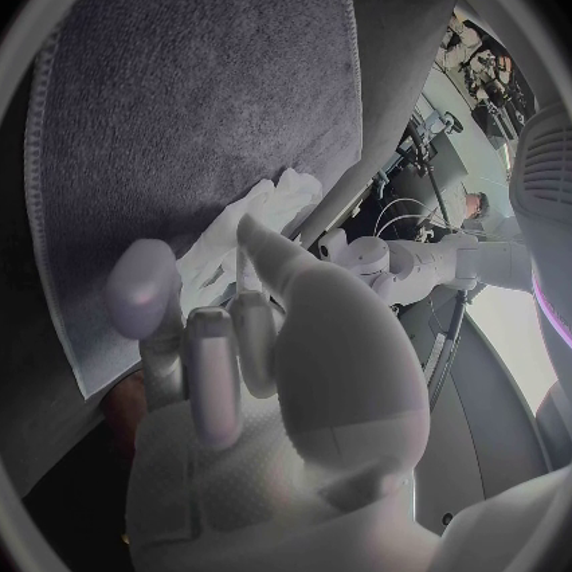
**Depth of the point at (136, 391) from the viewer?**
16.9 cm

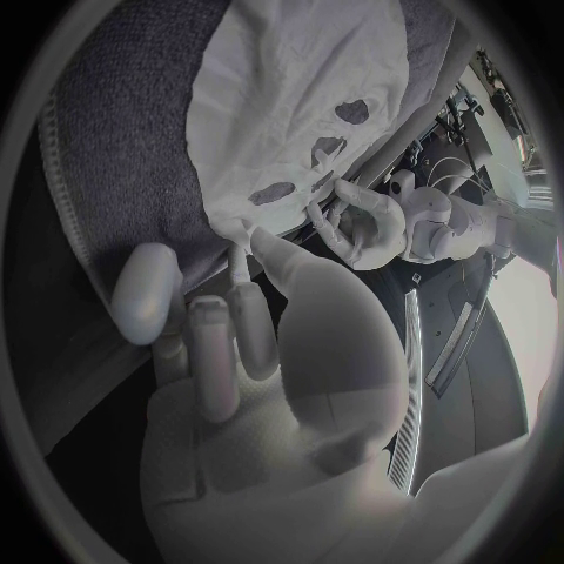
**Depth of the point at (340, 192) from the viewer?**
18.0 cm

